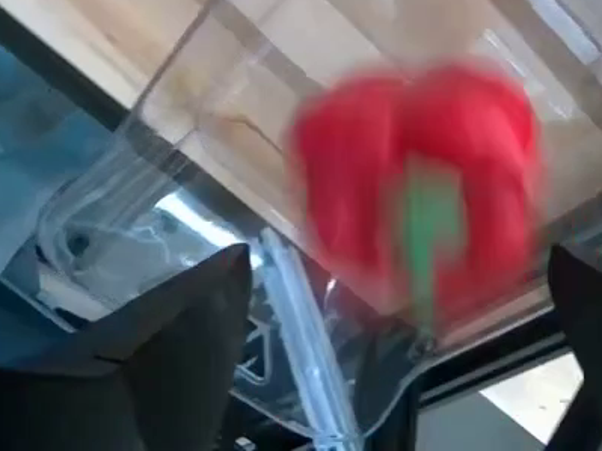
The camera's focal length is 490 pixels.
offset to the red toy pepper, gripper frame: 0.8 cm right, 2.2 cm up and 3.4 cm forward
